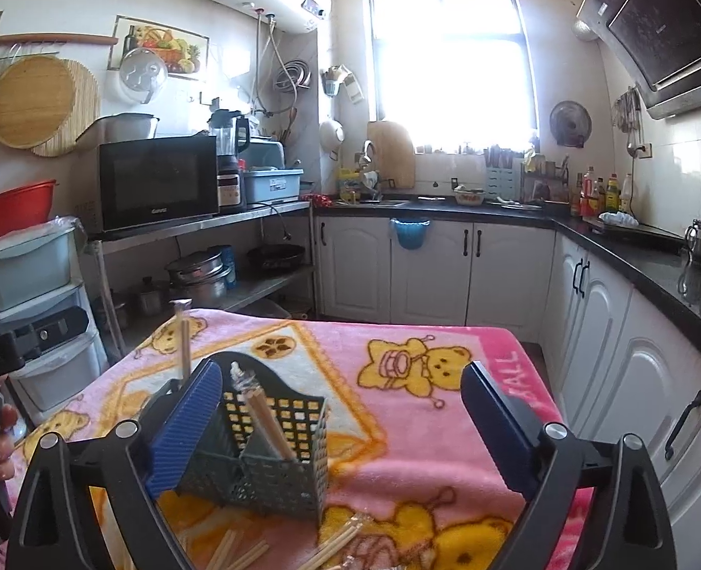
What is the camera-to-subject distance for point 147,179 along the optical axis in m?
0.74

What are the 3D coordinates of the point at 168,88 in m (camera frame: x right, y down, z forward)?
(-0.837, -0.909, 1.056)

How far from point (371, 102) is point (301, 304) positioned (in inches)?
57.20

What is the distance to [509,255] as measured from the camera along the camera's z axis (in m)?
1.34

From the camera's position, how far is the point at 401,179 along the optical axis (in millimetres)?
1951

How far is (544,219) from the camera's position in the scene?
122.1 centimetres

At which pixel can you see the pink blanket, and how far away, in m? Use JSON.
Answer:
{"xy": [446, 434], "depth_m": 0.365}

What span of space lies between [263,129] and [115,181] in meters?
1.28

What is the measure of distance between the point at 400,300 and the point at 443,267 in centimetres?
29.9

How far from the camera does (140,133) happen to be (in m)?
0.72

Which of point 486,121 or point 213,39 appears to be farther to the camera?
point 486,121

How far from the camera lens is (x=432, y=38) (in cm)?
166.7

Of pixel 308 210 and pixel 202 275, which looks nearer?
pixel 202 275

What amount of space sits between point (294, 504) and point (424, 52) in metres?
2.44

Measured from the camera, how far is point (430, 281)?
60.71 inches

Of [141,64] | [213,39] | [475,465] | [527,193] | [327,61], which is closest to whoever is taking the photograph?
[475,465]

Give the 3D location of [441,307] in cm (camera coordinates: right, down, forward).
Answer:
(47.0, 11.7, 156.5)

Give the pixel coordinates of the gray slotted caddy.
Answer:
(263, 455)

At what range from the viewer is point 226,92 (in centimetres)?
138.8
